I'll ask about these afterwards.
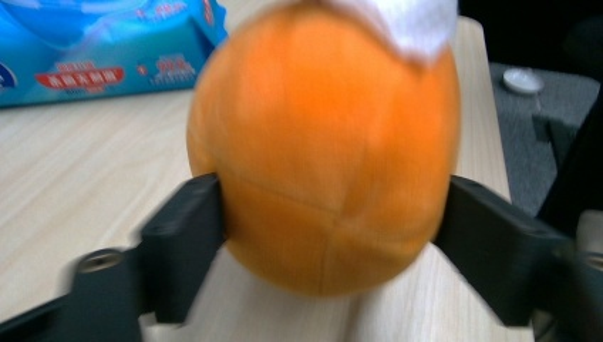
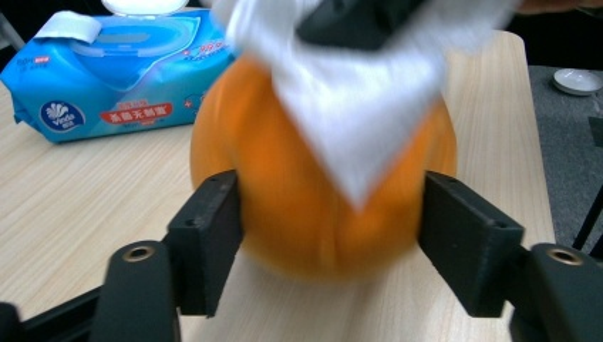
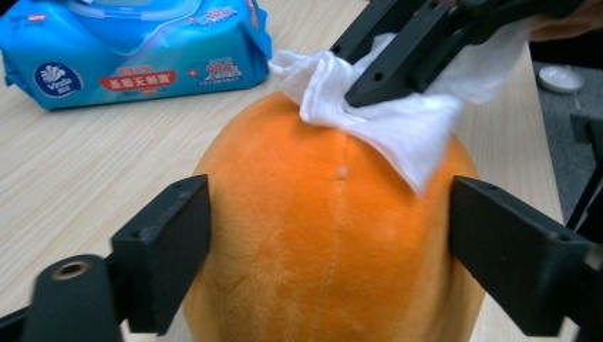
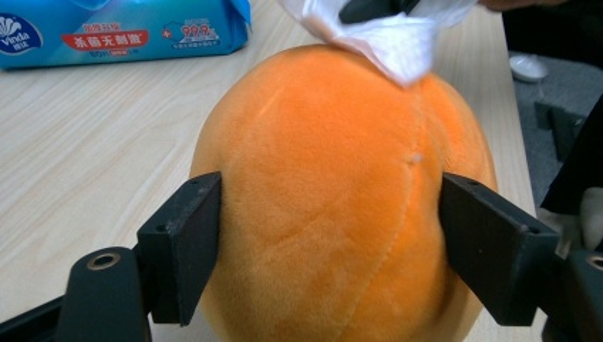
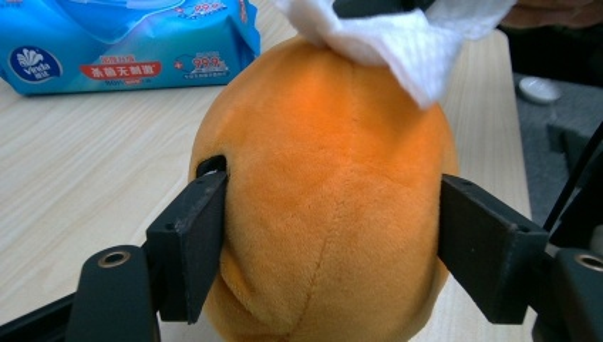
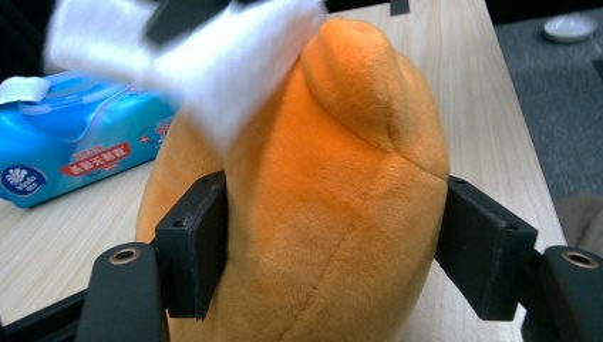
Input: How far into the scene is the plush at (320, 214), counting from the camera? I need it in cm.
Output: 7.2 cm.
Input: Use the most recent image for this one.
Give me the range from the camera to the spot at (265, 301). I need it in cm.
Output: 7.4 cm.
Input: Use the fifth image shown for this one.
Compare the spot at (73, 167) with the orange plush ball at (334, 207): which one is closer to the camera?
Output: The orange plush ball at (334, 207).
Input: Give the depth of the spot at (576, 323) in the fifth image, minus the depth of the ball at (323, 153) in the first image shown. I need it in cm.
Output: -2.4 cm.
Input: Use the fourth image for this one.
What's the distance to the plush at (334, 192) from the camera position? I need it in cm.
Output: 7.3 cm.
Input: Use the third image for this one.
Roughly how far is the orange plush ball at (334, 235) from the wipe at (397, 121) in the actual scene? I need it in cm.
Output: 4.2 cm.
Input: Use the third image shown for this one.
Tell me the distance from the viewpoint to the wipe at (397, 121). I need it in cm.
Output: 9.4 cm.
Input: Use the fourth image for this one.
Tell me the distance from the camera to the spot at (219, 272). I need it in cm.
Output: 7.9 cm.
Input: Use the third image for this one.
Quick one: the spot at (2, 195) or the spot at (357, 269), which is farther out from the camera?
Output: The spot at (2, 195).
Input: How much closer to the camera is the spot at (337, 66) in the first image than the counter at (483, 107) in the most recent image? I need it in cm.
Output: 14.2 cm.
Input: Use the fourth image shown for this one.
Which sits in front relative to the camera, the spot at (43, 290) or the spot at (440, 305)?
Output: The spot at (440, 305).
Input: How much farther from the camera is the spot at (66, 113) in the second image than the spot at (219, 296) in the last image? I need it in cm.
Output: 17.4 cm.
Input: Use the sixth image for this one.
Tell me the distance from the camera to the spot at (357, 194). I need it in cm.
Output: 7.0 cm.
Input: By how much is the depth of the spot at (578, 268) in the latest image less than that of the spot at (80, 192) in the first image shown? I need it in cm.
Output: 13.6 cm.
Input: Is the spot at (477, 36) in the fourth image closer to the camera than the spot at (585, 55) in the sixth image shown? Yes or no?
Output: Yes.
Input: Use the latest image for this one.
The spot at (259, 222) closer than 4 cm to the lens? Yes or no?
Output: No.
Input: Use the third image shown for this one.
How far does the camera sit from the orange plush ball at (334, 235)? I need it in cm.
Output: 7.4 cm.
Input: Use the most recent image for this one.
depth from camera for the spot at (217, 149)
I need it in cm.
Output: 8.9 cm.
